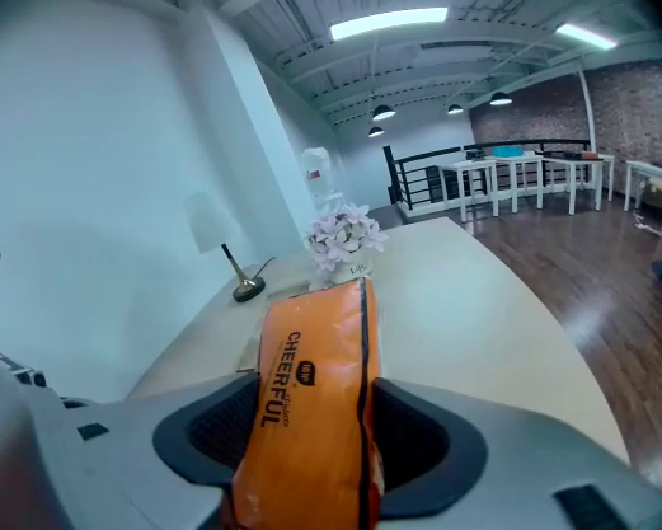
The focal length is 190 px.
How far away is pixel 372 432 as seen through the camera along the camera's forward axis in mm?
70

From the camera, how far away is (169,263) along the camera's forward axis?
23.68 inches

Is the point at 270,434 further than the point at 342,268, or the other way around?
the point at 342,268

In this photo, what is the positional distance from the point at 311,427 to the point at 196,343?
594 millimetres

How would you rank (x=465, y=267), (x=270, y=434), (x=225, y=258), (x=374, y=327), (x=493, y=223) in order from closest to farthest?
(x=270, y=434) → (x=374, y=327) → (x=465, y=267) → (x=225, y=258) → (x=493, y=223)

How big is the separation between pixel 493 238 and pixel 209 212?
2431 millimetres

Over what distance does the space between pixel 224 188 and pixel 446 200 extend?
10.022ft

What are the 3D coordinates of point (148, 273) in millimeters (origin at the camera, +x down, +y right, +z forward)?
(17, -638, 511)

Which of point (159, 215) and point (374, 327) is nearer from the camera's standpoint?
point (374, 327)

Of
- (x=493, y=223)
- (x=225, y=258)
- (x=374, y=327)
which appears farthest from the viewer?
(x=493, y=223)

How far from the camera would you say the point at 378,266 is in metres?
0.542

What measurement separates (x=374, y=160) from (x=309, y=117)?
85.46 inches

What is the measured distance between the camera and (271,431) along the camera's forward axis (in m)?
0.065

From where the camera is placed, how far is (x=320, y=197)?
174.6 centimetres

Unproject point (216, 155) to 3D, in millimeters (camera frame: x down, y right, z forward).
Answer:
(-658, -658, 954)

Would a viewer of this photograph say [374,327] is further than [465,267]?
No

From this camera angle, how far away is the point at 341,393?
0.075 m

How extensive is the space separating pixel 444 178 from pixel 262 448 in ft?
11.270

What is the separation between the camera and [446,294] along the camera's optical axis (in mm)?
352

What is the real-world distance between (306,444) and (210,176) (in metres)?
1.188

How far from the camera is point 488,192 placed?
250.8 cm

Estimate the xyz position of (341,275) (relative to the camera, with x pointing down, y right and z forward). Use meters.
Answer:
(0.026, 0.026, 0.492)

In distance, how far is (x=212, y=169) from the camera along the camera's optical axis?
2.990 feet
